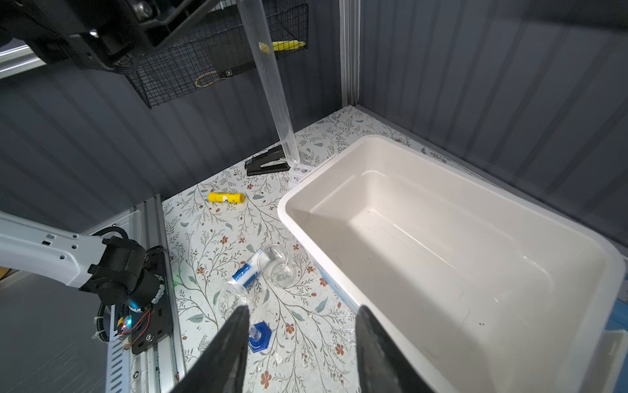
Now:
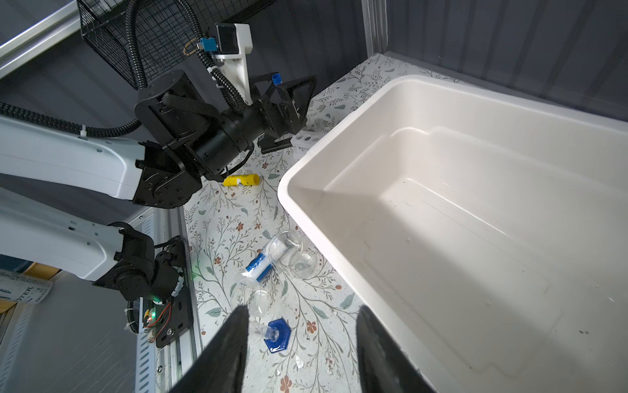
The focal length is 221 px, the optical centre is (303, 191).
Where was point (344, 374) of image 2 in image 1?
[317, 365]
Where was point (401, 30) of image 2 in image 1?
[370, 92]
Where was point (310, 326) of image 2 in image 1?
[288, 328]
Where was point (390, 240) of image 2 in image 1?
[356, 257]
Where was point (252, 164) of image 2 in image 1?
[237, 184]
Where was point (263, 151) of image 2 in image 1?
[248, 174]
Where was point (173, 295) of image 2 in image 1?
[153, 302]
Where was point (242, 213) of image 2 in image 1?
[227, 228]
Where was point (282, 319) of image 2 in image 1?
[263, 323]
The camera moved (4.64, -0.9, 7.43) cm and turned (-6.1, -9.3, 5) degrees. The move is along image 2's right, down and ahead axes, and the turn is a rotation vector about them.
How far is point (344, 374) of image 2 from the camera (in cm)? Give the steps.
In image 1: (317, 365)
Lens distortion: small, but non-square pixels can throw off triangulation
Estimated depth ≈ 28.4 cm
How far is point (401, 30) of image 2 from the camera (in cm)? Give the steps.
In image 1: (370, 92)
Lens distortion: small, but non-square pixels can throw off triangulation
Estimated depth ≈ 61.2 cm
